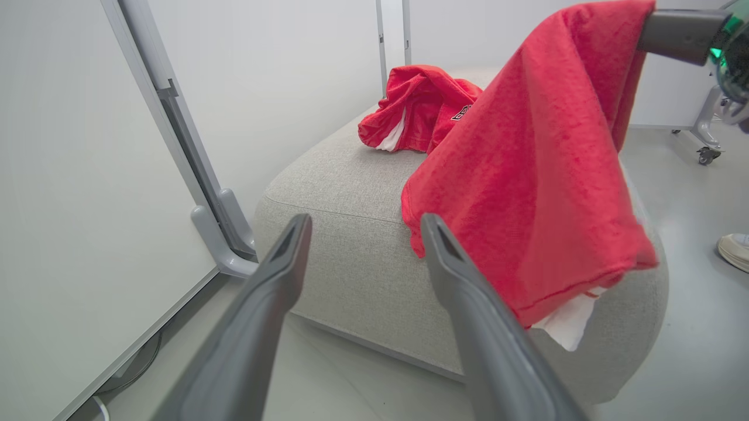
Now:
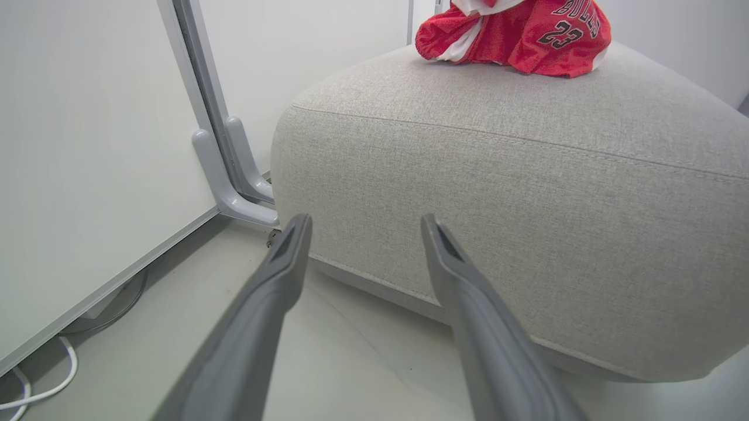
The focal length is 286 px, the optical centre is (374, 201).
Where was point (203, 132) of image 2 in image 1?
[200, 208]
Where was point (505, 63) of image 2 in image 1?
[426, 151]
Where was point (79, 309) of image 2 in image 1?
[110, 370]
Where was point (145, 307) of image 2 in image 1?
[162, 364]
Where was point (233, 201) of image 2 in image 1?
[230, 261]
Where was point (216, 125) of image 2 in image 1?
[210, 197]
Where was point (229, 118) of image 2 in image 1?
[222, 190]
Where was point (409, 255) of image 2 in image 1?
[365, 313]
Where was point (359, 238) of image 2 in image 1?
[327, 299]
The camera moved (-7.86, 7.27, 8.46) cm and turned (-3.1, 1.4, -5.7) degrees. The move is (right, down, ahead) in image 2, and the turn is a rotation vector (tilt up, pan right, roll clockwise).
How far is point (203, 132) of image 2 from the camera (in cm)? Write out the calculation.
Match in image 1: (200, 208)
Lens distortion: small
With the camera's turn undone = (200, 208) rotated by (3.1, -1.4, 5.7) degrees = (191, 175)
Disparity in y = 175 - 132 = 43 px
Pixels from centre = 175 - 201 = -26 px
Depth = (focal length × move down - pixels from centre × move ahead) / disparity = (286 × 7.27 - (-26) × 8.46) / 43 = (2079.22 - (-219.96)) / 43 = 2299.18 / 43 = 53.5 cm
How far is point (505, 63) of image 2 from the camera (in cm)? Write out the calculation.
Match in image 1: (426, 151)
Lens distortion: small
With the camera's turn undone = (426, 151) rotated by (3.1, -1.4, 5.7) degrees = (425, 140)
Disparity in x = 425 - 505 = -80 px
Pixels from centre = 425 - 374 = 51 px
Depth = (focal length × move right - pixels from centre × move ahead) / disparity = (286 × (-7.86) - 51 × 8.46) / (-80) = (-2247.96 - 431.46) / (-80) = -2679.42 / (-80) = 33.5 cm
